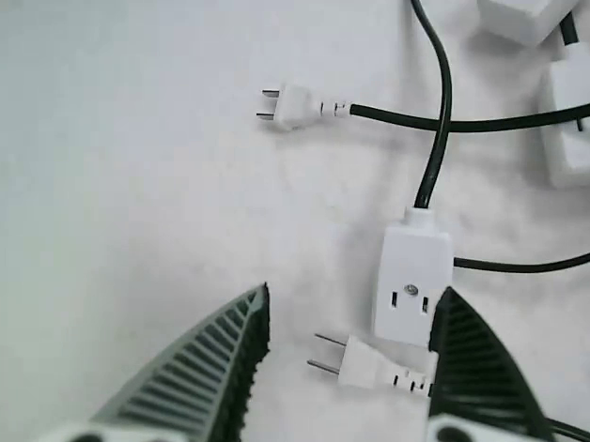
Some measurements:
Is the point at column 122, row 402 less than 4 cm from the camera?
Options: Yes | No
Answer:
No
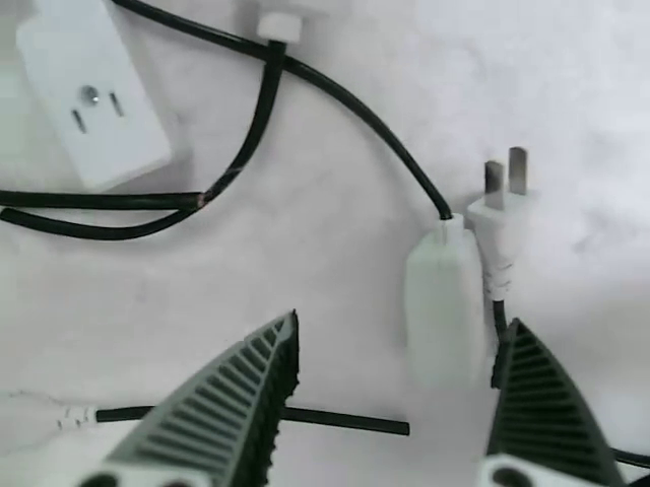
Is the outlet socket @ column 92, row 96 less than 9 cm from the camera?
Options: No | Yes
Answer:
No
